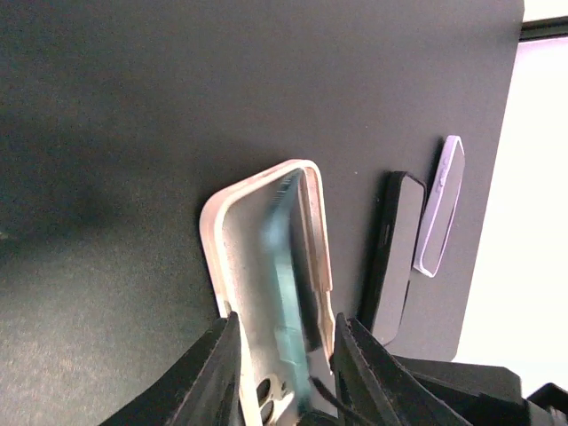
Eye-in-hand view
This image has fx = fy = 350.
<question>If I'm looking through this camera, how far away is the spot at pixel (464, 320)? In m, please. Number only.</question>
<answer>0.747</answer>
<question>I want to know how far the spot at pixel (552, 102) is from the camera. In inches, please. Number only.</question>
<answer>27.1</answer>
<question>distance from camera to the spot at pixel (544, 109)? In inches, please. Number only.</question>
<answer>27.4</answer>
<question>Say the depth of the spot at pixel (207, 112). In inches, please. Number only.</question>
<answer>5.3</answer>
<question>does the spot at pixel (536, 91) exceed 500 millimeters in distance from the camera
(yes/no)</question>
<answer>yes</answer>
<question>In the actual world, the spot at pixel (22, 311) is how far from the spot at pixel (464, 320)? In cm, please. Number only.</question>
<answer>82.1</answer>
